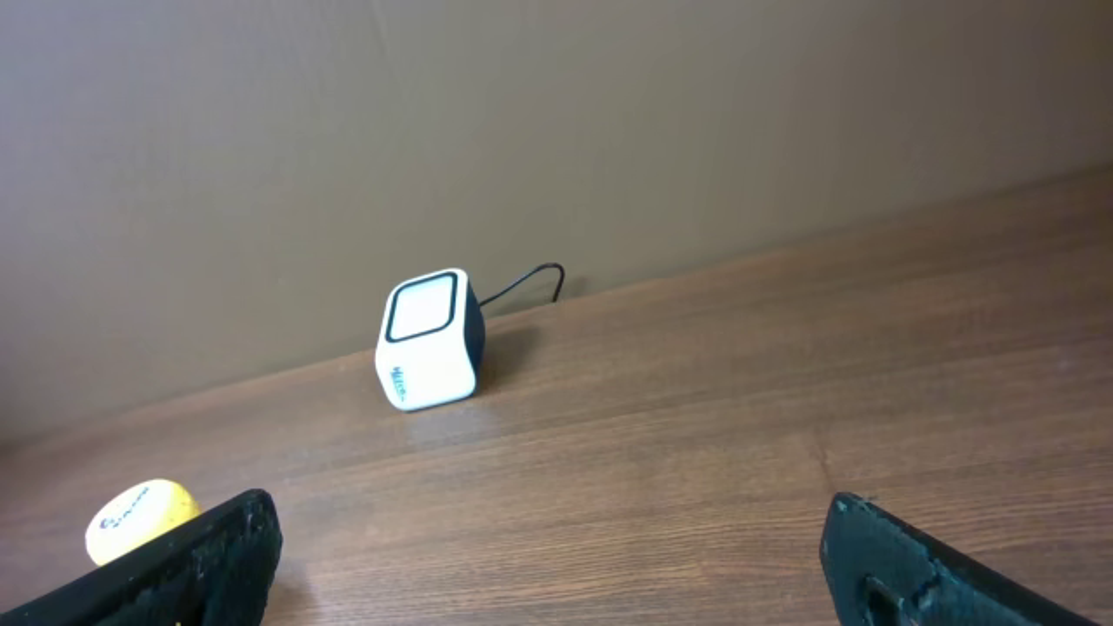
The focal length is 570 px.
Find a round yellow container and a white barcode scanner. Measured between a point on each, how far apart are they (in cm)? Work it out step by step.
Round yellow container: pixel (152, 506), depth ≈ 33.8 cm
White barcode scanner: pixel (435, 332), depth ≈ 51.0 cm
Difference across the image ≈ 16.9 cm
Depth difference = 51.0 − 33.8 = 17.2 cm
Total distance = √(difference across the image² + depth difference²) = √(16.9² + 17.2²) = 24.1 cm
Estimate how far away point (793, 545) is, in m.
0.28
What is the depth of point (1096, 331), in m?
0.35
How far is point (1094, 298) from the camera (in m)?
0.38
